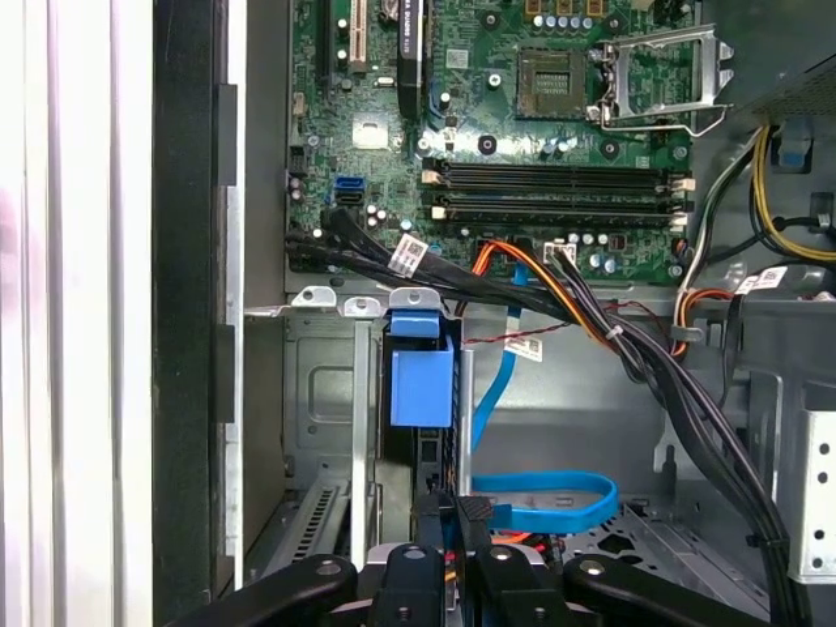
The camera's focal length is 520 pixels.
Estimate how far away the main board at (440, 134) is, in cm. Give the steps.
Actual span ≈ 24.3 cm
Endpoints: (292, 130), (689, 142)
Span in pixels = √((689 - 292)² + (142 - 130)²) = 397 px
Depth = focal length · actual span / span in pixels = 520 · 24.3 / 397 = 31.8 cm
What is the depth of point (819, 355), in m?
0.215
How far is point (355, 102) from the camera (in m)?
0.314
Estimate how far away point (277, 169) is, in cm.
29.0
